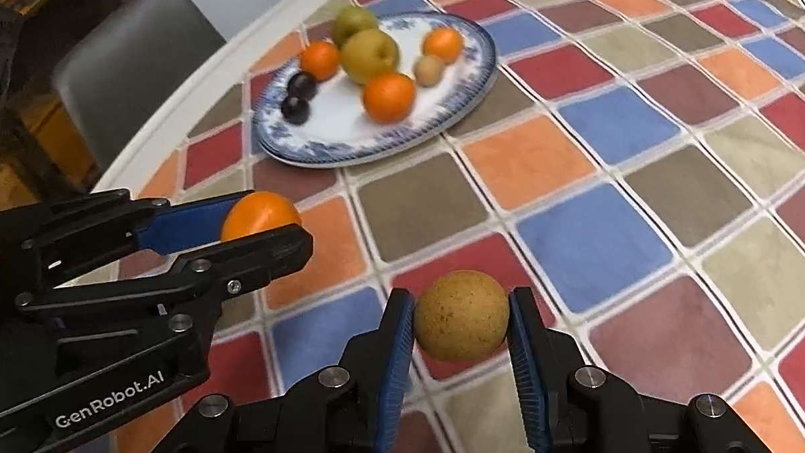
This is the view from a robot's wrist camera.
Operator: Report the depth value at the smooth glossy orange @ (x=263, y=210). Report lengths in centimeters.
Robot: About 14.3cm.
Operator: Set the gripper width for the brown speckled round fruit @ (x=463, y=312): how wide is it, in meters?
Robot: My estimate is 0.025m.
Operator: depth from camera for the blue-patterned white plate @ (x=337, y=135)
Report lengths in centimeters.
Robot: About 30.0cm from the camera.
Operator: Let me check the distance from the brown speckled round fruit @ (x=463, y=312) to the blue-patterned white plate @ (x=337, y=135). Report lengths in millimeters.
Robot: It's about 233mm.
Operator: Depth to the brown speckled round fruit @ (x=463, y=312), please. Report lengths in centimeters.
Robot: The depth is 9.9cm.
